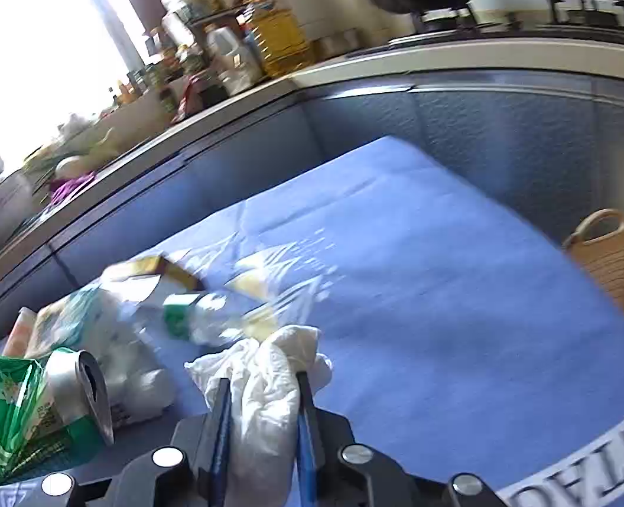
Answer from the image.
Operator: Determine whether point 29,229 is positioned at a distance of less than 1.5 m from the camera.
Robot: Yes
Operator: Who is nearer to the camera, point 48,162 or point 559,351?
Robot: point 559,351
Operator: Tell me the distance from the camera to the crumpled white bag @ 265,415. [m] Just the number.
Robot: 0.097
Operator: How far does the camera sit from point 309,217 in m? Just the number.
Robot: 0.395
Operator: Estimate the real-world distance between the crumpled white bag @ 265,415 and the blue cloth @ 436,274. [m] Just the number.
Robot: 0.193
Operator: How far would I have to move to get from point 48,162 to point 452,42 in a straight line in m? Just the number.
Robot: 1.224
